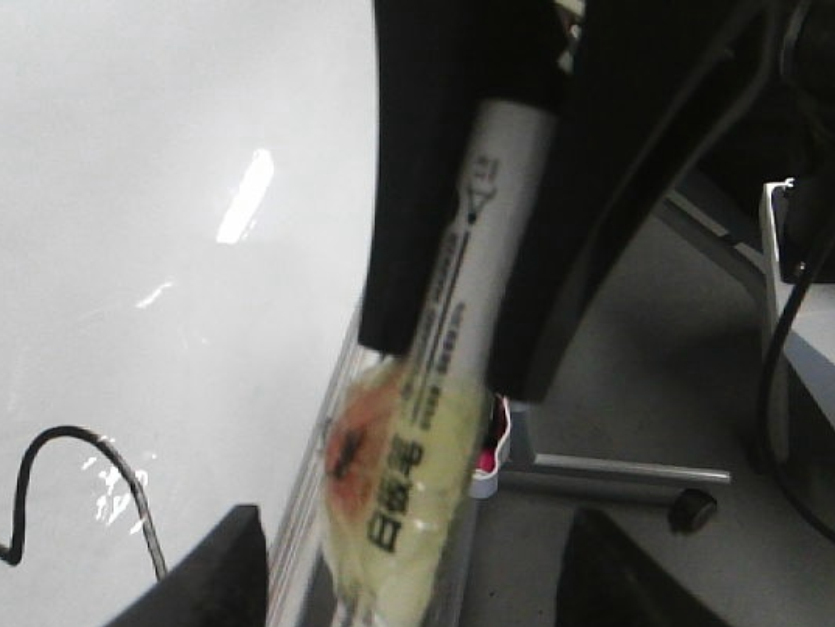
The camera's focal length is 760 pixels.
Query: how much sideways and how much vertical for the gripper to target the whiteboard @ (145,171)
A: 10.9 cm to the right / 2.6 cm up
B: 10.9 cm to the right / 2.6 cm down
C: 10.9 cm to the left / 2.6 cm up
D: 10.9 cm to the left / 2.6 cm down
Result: C
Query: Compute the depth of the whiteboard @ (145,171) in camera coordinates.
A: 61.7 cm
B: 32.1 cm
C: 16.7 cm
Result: B
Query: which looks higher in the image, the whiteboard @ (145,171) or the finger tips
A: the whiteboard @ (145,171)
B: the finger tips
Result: A
